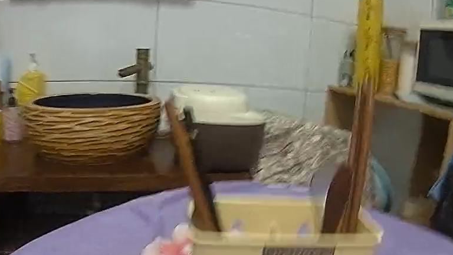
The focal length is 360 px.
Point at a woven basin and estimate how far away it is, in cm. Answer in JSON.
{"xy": [73, 126], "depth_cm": 79.5}
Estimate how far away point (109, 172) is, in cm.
82.2
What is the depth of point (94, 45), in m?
1.15
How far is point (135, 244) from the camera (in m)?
0.50
